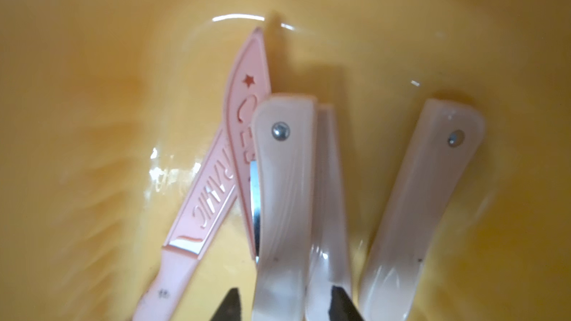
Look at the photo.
Lining my fingers up with the sheathed pink knife at (204, 203) takes a sideways move of 3.6 cm left.
For pointing at the top folding knife at (285, 192), the required shift in the wrist image is up.
The gripper, to aim squarely at the sheathed pink knife at (204, 203), must move in the image up.
